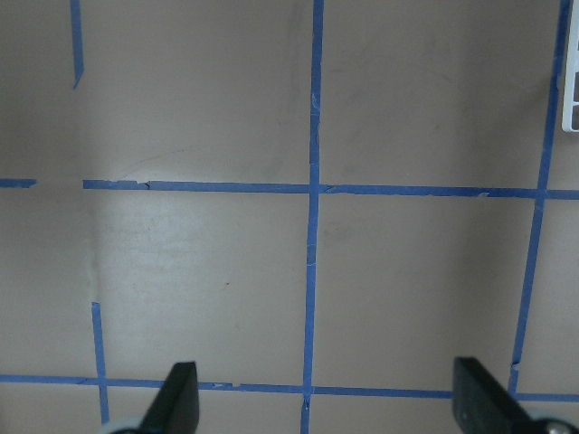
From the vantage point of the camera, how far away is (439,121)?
429 mm

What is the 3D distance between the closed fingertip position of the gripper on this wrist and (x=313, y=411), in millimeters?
390

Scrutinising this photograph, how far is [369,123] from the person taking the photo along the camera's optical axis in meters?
0.432

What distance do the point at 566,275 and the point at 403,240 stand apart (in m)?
0.184

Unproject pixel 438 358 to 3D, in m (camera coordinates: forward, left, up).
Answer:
(0.486, -0.170, -0.164)

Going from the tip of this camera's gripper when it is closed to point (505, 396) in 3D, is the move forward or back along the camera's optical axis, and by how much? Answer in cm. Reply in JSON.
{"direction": "back", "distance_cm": 4.3}

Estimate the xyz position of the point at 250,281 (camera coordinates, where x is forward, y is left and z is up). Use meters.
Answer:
(0.474, 0.046, -0.073)

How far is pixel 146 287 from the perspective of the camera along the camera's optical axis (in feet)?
1.576

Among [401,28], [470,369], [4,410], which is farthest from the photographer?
[4,410]

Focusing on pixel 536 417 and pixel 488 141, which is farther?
pixel 536 417

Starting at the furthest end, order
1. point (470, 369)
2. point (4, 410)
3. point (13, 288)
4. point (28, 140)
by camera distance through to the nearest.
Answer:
point (4, 410), point (13, 288), point (28, 140), point (470, 369)

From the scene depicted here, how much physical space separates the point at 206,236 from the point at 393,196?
0.207 meters

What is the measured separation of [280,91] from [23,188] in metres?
0.300

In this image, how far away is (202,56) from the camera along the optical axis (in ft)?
1.390

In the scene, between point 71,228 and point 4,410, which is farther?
point 4,410

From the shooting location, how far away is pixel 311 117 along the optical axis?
43.3cm

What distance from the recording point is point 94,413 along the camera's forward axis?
0.519m

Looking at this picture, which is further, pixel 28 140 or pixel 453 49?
pixel 28 140

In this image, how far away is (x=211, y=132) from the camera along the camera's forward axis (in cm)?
44.0

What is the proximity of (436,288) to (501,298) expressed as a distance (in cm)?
7.3

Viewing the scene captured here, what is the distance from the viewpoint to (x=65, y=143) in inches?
17.63

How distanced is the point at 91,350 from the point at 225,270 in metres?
0.193

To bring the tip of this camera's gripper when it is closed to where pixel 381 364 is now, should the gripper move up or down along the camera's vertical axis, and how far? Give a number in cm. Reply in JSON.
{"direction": "down", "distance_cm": 11.5}

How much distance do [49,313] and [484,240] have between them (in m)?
0.501

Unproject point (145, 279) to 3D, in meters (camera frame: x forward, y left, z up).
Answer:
(0.478, 0.166, -0.071)

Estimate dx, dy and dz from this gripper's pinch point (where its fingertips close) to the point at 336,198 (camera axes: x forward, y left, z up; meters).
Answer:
(0.290, -0.036, 0.078)

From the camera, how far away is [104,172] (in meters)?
0.453
